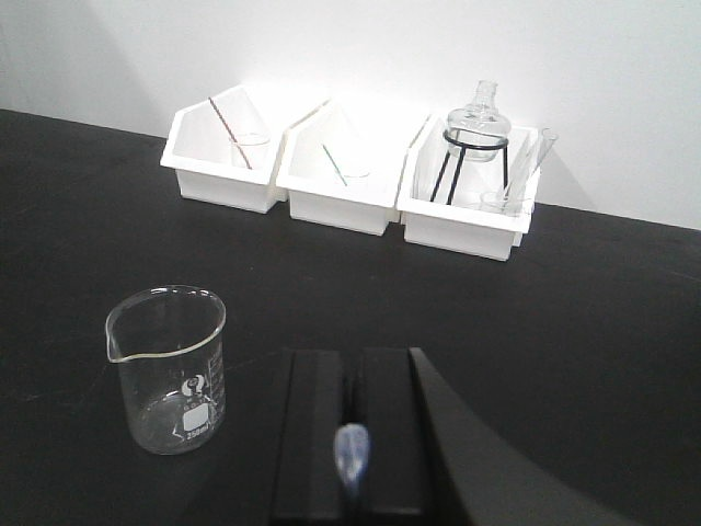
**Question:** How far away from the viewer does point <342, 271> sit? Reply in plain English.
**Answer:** The range from the camera to point <342, 271> is 62.0 cm.

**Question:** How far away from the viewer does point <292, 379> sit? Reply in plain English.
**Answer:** The range from the camera to point <292, 379> is 10.4 cm.

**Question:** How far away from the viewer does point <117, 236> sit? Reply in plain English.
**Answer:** The range from the camera to point <117, 236> is 65.2 cm.

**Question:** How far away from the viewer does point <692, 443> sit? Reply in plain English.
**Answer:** The range from the camera to point <692, 443> is 43.4 cm.

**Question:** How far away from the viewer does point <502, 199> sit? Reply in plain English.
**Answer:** The range from the camera to point <502, 199> is 71.5 cm.

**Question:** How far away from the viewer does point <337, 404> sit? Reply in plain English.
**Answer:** The range from the camera to point <337, 404> is 9.6 cm.

